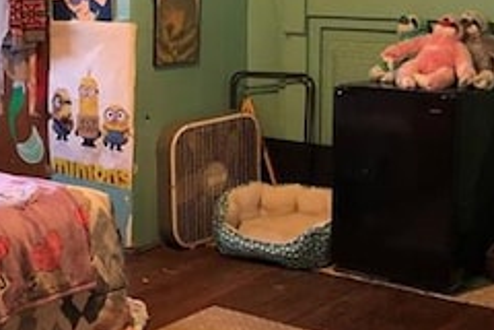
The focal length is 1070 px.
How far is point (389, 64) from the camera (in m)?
4.51
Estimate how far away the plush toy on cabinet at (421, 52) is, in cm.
416.0
